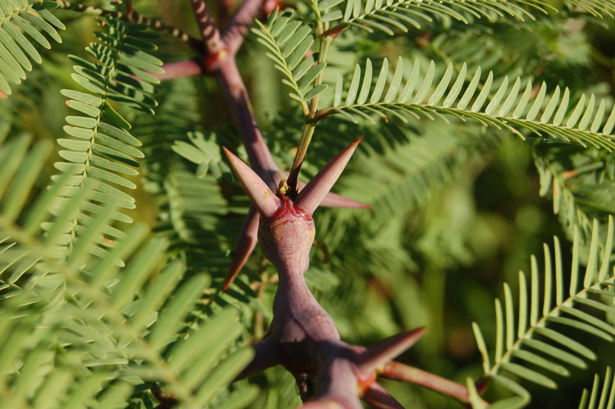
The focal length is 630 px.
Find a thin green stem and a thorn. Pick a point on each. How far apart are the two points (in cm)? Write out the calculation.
Thin green stem: at (309, 117), depth ≈ 14.2 cm
Thorn: at (243, 246), depth ≈ 16.0 cm
Difference in the image plane ≈ 3.5 cm
Depth difference = 16.0 - 14.2 = 1.8 cm
Straight-line distance = sqrt(difference in the image plane^2 + depth difference^2) = sqrt(3.5^2 + 1.8^2) = 3.9 cm
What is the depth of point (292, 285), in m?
0.132
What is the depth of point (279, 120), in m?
0.217
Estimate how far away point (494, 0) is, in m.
0.165
